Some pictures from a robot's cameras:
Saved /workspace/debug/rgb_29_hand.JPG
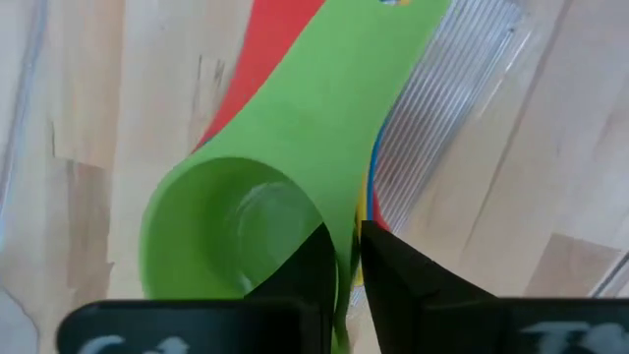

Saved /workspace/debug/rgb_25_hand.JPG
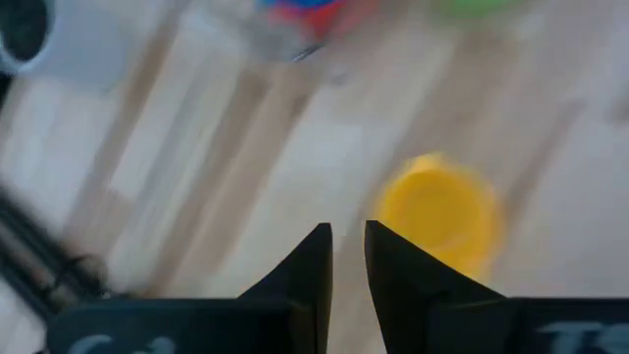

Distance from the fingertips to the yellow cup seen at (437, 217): 6 inches.
